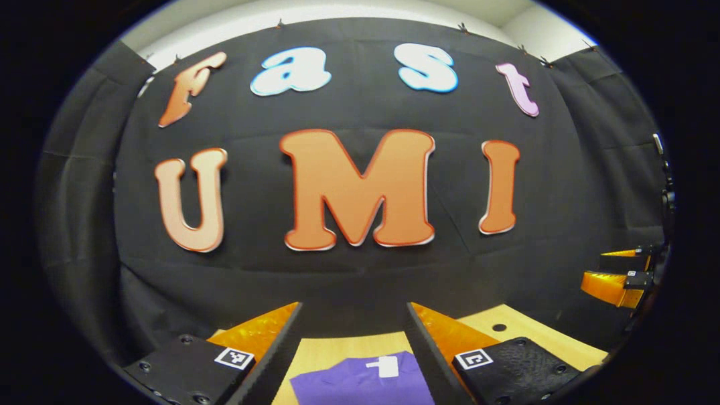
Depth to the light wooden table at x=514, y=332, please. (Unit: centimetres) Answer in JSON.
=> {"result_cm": 47.7}
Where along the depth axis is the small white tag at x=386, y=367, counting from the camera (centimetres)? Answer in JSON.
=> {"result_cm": 43.7}
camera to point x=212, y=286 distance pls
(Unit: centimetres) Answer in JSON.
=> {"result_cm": 52.3}
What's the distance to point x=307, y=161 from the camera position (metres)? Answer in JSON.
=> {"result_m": 0.495}
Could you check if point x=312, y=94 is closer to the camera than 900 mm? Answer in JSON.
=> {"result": true}
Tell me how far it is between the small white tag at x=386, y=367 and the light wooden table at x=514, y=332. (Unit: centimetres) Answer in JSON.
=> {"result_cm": 48.7}
